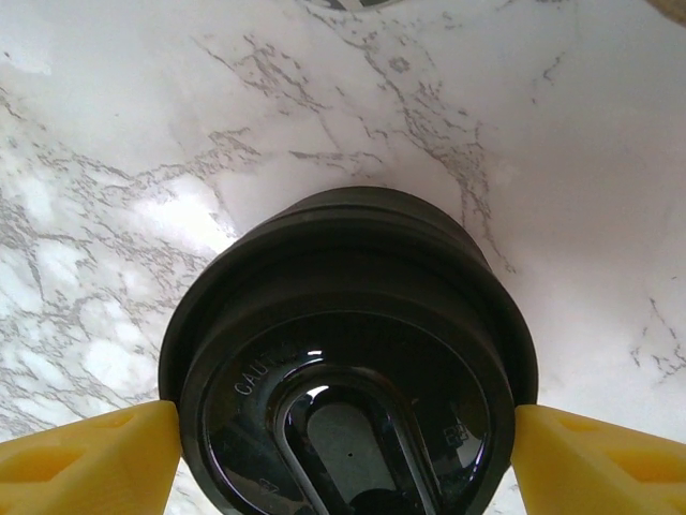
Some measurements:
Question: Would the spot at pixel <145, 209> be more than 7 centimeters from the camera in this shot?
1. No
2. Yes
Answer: 2

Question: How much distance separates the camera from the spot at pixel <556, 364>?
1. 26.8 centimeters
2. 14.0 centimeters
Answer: 2

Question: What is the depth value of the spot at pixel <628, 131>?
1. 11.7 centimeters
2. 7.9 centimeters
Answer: 1

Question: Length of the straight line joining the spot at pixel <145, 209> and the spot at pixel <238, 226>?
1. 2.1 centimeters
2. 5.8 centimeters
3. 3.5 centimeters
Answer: 3

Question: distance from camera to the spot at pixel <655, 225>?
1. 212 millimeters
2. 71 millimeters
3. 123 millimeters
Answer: 3

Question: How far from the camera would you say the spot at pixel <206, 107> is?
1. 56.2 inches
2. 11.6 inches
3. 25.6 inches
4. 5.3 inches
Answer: 4

